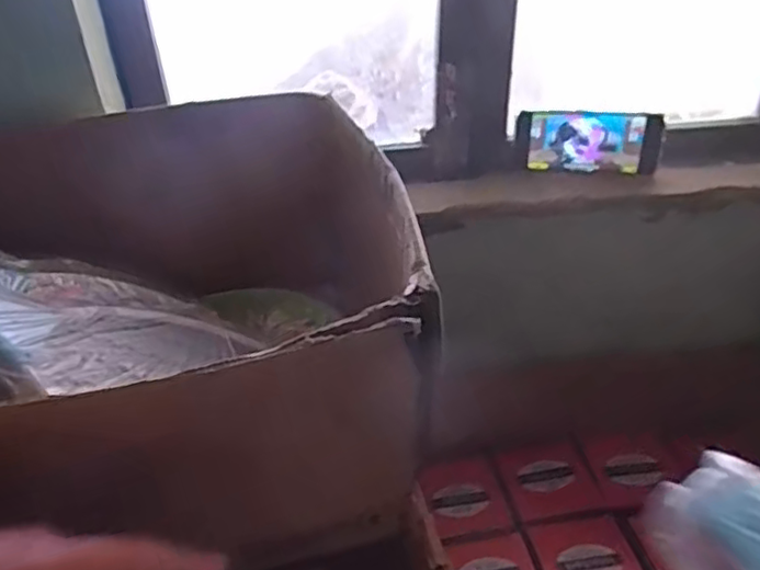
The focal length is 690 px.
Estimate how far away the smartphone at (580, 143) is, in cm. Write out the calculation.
Edge pixels: (514, 139), (661, 145)
Real size parallel to the image plane ~ 17.9 cm
Size in the image = sqrt((661 - 514)**2 + (145 - 139)**2) = 147 px
Distance = focal length * real size / size in the image = 690 * 17.9 / 147 = 84.0 cm
